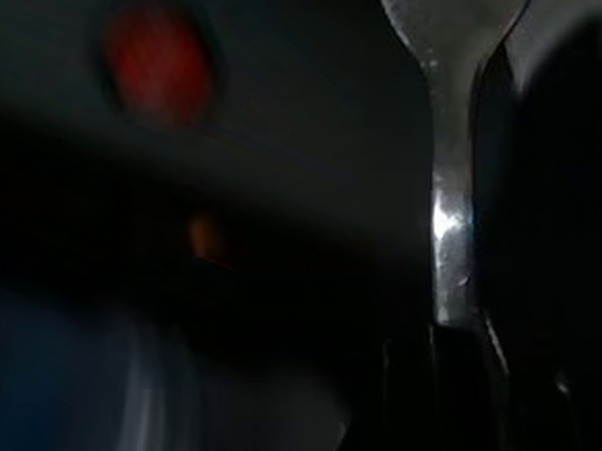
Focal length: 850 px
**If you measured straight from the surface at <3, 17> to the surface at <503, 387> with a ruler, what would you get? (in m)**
about 0.243 metres

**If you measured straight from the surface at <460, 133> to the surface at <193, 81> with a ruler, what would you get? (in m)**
about 0.199 metres

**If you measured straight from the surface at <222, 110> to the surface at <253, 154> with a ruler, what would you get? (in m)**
about 0.022 metres

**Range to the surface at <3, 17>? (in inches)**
about 11.1 inches

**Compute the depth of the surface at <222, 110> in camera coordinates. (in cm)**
about 31.2 centimetres

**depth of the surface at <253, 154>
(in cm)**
about 32.5 centimetres

